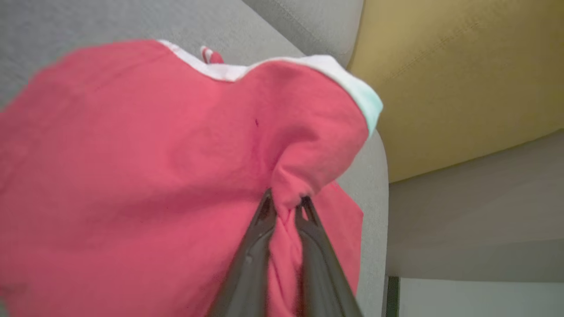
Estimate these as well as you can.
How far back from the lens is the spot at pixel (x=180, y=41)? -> About 7.8 inches from the camera.
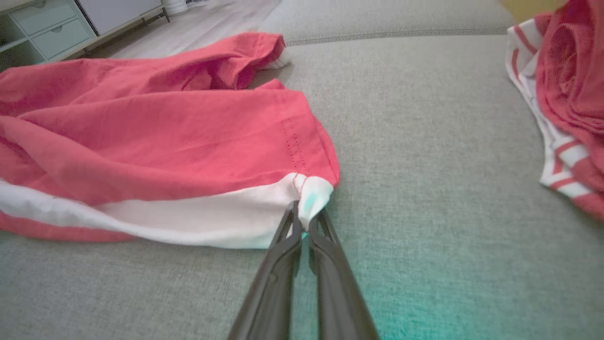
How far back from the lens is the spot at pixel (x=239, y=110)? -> About 5.8 inches from the camera.
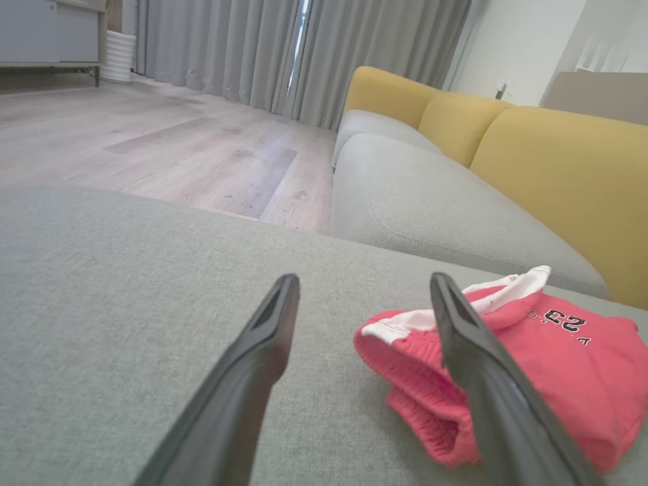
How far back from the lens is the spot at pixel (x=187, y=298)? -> About 9.4 inches from the camera.
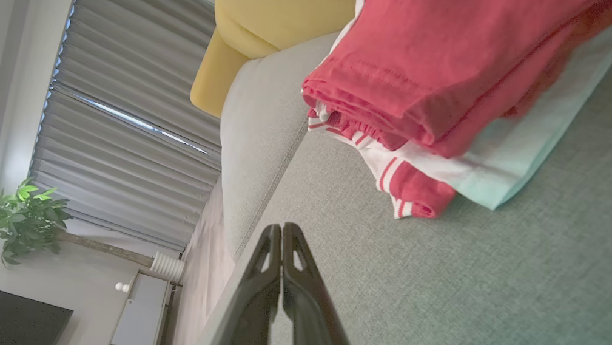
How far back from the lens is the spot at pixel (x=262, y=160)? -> About 25.2 inches from the camera.
